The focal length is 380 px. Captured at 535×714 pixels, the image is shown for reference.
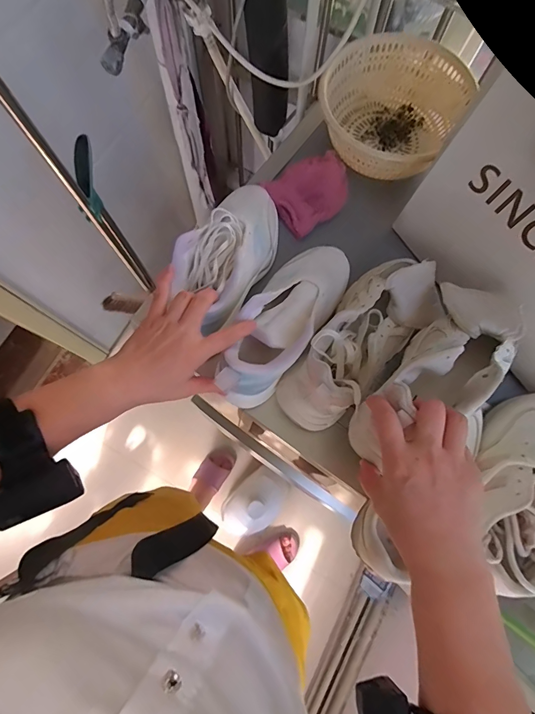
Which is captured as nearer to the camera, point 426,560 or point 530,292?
point 426,560

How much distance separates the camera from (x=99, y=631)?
23.5cm

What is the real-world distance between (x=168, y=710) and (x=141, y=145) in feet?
3.50

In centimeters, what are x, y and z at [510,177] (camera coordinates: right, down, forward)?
(26.6, -19.6, 41.2)

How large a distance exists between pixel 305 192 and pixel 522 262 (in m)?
0.30

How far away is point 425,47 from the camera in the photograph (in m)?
0.56

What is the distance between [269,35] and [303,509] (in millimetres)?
1157

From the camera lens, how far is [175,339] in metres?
0.39

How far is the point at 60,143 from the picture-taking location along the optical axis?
819 millimetres

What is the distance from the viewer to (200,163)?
96.2 centimetres

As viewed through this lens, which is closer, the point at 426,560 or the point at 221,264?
the point at 426,560

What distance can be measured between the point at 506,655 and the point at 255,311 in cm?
37.0

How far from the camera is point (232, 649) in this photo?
11.06 inches

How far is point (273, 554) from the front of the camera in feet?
3.71

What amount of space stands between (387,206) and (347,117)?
0.17 m

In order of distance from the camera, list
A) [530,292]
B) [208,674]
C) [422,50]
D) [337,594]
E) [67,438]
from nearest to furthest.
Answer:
1. [208,674]
2. [67,438]
3. [530,292]
4. [422,50]
5. [337,594]

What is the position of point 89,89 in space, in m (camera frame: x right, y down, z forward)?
(-0.362, -0.544, 0.764)

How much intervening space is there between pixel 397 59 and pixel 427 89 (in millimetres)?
64

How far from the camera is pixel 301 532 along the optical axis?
1189 millimetres

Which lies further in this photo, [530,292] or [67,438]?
[530,292]

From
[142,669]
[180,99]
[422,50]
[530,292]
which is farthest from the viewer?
[180,99]

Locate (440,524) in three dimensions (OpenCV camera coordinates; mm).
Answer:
(133, 128, 289)

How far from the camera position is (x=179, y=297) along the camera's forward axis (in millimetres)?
407
